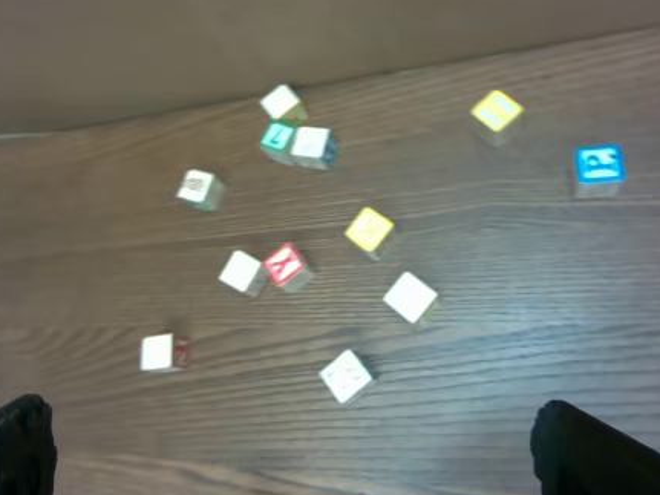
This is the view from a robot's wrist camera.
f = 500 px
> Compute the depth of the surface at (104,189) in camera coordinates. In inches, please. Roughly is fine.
22 in
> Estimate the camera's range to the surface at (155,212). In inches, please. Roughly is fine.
21 in
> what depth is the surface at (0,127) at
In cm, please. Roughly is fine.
66 cm
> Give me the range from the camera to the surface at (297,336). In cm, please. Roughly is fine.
44 cm
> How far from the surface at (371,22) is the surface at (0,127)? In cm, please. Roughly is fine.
54 cm
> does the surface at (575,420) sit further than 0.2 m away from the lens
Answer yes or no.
no
